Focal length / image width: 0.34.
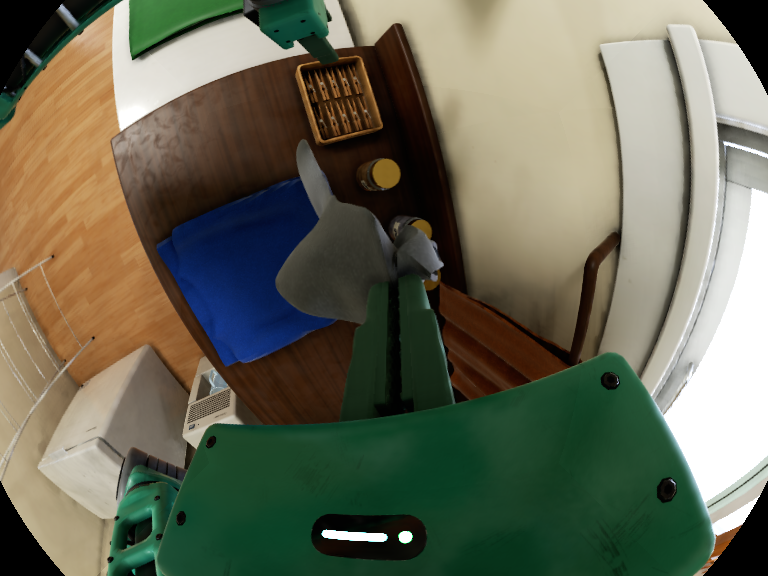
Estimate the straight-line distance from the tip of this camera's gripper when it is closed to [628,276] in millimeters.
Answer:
283

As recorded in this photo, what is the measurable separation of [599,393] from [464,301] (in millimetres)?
410

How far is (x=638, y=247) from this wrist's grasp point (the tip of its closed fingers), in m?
0.275

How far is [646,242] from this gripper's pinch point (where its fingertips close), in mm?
276

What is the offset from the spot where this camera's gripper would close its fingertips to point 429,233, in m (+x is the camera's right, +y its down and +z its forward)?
(0.081, -0.102, 0.350)

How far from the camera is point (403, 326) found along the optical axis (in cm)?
9.1

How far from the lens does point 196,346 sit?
1248 millimetres

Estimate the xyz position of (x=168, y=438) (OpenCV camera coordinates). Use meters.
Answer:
(-1.110, 0.775, 0.841)

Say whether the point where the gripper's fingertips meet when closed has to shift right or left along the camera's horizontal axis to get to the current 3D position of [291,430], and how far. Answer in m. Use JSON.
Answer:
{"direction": "left", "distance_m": 0.030}

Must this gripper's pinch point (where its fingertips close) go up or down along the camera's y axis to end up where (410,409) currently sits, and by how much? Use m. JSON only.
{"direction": "down", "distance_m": 0.038}

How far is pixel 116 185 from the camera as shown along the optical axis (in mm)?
764

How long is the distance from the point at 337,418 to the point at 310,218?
0.546 metres

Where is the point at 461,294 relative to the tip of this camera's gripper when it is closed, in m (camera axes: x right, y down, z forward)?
(0.125, 0.016, 0.288)

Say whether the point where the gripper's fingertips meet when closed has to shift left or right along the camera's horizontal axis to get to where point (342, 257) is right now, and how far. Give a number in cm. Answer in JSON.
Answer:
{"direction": "left", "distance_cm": 3.3}

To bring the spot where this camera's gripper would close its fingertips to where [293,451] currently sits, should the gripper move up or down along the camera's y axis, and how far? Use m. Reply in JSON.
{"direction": "down", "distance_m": 0.039}

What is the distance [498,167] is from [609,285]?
236mm

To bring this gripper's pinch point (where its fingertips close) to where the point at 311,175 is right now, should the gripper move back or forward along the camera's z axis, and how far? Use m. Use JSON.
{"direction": "forward", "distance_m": 0.118}

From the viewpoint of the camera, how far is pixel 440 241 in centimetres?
55.3

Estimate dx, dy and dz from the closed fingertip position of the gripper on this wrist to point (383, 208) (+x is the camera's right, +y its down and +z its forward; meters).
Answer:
(-0.010, -0.163, 0.383)

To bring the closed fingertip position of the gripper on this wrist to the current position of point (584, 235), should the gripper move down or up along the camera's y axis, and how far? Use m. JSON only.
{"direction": "up", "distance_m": 0.063}
